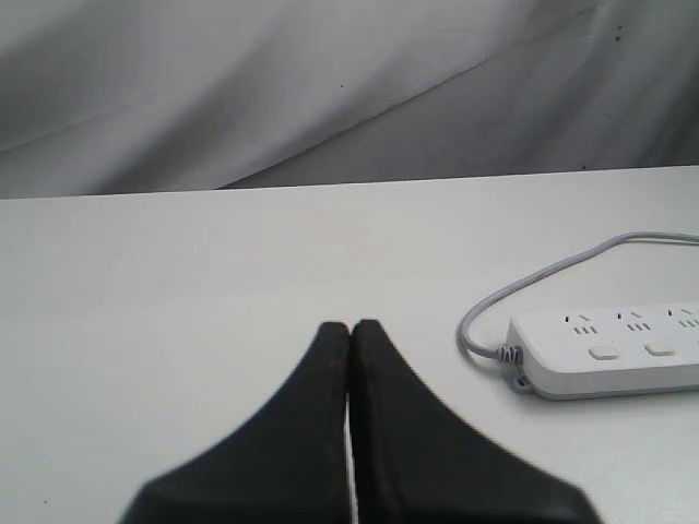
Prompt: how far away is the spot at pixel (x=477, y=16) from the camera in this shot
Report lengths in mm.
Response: About 909 mm

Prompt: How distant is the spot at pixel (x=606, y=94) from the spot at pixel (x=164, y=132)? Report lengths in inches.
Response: About 31.9 in

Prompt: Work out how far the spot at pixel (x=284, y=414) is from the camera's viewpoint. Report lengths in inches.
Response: About 3.0 in

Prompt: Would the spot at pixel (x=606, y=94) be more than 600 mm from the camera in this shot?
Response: Yes

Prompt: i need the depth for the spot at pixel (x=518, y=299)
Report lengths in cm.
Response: About 48.7 cm

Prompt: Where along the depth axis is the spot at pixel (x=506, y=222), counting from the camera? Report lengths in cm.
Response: About 62.3 cm

